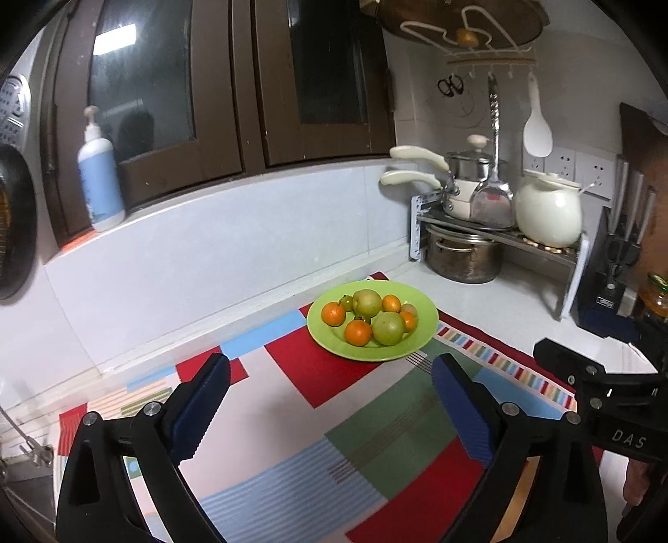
The patterned mat at (376, 438) nearer to the lens than the point at (240, 249)?
Options: No | Yes
Yes
How much more depth does the steel pot at (462, 257) have than the green plate at (421, 334)?
Options: 0.077 m | 0.114 m
0.114 m
What is the depth value of the point at (413, 294)?
Options: 0.070 m | 0.464 m | 0.247 m | 0.132 m
0.464 m
Let me know the depth of the point at (408, 187).
Options: 0.567 m | 0.271 m | 1.188 m | 2.486 m
0.567 m
Need depth of the point at (465, 100) from the camera.
Options: 0.663 m | 0.276 m | 0.427 m
0.427 m
